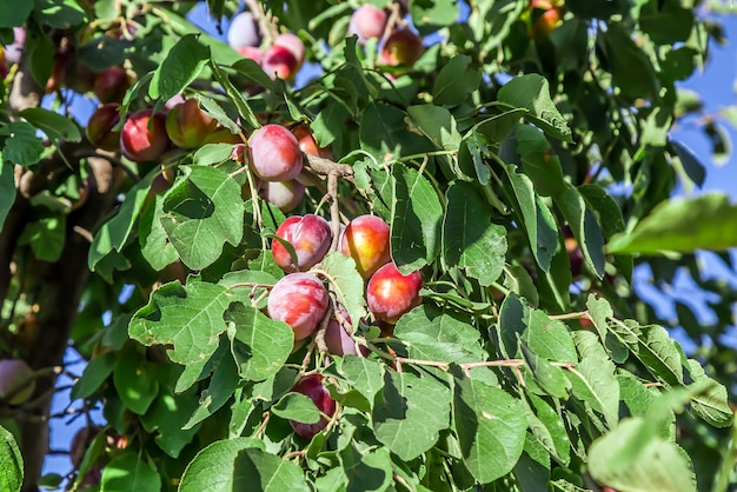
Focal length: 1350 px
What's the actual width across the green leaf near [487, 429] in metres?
The real-world width of the green leaf near [487, 429] is close to 0.043 m.

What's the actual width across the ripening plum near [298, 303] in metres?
The real-world width of the ripening plum near [298, 303] is close to 0.040 m.

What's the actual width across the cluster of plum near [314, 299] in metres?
The real-world width of the cluster of plum near [314, 299] is close to 0.098 m.

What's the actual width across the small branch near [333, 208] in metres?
The real-world width of the small branch near [333, 208] is close to 0.007 m.

